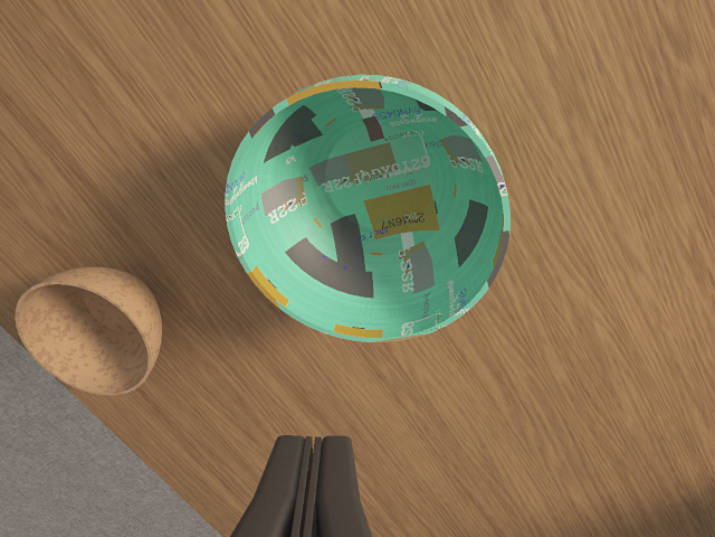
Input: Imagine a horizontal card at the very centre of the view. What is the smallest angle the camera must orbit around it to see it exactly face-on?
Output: 32°
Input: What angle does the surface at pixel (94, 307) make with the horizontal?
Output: 1°
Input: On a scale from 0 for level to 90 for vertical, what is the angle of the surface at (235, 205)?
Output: 85°
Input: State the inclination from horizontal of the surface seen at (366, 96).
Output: 52°
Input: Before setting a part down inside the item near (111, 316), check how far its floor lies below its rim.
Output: 1.7 in
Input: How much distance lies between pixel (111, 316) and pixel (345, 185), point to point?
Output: 8.1 in
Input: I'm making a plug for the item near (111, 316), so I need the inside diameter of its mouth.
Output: 3.4 in
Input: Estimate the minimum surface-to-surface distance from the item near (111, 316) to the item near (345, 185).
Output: 3.8 in
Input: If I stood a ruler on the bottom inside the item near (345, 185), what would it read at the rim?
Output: 2.4 in
